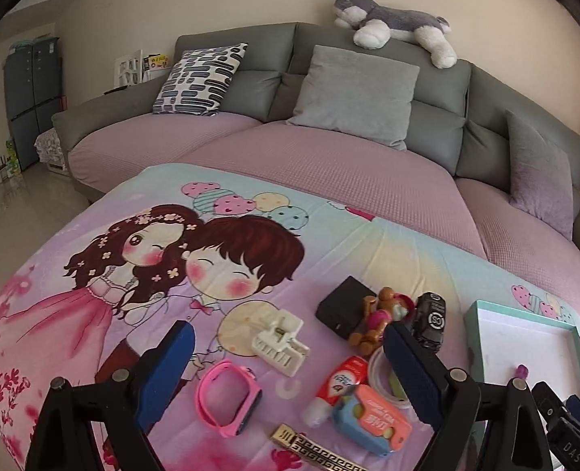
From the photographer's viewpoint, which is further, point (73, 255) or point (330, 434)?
point (73, 255)

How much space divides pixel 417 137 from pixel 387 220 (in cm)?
56.5

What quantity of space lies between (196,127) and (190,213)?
0.574 metres

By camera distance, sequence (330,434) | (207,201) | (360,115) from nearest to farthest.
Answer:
(330,434) → (207,201) → (360,115)

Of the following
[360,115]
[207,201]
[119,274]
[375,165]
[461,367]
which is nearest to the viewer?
[461,367]

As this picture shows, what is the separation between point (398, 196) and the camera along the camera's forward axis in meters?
0.471

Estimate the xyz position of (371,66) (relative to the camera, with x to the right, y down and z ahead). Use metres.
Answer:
(0.285, -0.602, 0.697)

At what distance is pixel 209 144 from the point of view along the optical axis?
2.066 feet

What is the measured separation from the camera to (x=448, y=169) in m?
0.787

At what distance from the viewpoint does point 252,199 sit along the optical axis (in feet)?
1.274

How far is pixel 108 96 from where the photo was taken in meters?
0.921

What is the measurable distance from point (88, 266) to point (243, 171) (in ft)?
1.132

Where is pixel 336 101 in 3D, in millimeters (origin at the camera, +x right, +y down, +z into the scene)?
(152, -439, 717)

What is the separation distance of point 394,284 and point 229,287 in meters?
0.192

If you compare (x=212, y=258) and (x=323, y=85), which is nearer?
(x=212, y=258)

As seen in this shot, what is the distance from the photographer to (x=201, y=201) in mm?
368

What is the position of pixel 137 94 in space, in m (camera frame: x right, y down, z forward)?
(-0.829, -0.800, 1.015)

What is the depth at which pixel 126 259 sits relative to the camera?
0.266m

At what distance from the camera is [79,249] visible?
26.1 cm

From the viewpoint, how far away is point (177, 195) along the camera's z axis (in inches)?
14.79

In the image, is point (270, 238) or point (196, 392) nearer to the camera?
point (196, 392)

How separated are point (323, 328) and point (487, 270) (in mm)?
314

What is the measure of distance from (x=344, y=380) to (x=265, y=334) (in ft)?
0.253
